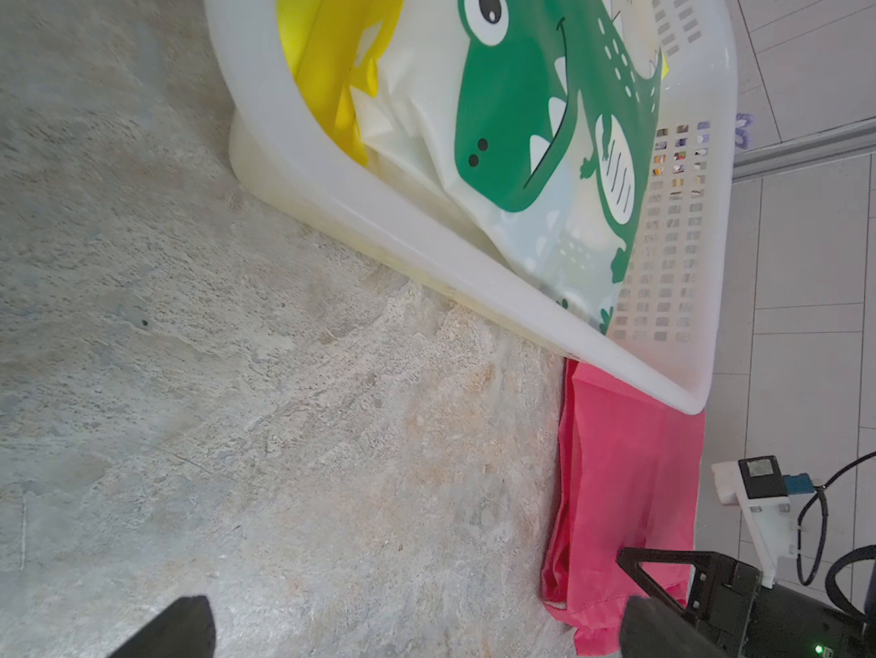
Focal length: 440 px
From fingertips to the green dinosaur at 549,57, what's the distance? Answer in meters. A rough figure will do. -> 0.20 meters
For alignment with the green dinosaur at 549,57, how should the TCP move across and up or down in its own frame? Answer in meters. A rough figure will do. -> 0.05 meters to the right, 0.11 meters up
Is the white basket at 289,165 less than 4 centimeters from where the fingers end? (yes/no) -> No
